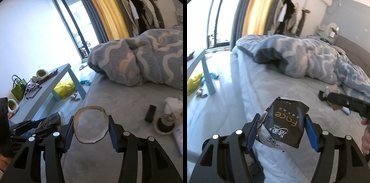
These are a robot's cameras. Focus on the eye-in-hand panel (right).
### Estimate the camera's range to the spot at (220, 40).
1.505 m

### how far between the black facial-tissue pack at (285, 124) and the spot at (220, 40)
2.415 m

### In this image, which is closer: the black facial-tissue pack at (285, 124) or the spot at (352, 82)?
the black facial-tissue pack at (285, 124)

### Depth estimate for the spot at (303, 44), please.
0.285 m

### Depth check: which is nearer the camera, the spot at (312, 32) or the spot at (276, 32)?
the spot at (276, 32)

